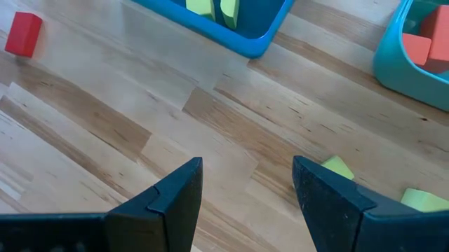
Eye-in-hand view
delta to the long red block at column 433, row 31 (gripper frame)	20.1 cm right; 6.6 cm up; 15.9 cm forward
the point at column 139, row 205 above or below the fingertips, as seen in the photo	below
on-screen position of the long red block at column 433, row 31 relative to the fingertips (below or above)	above
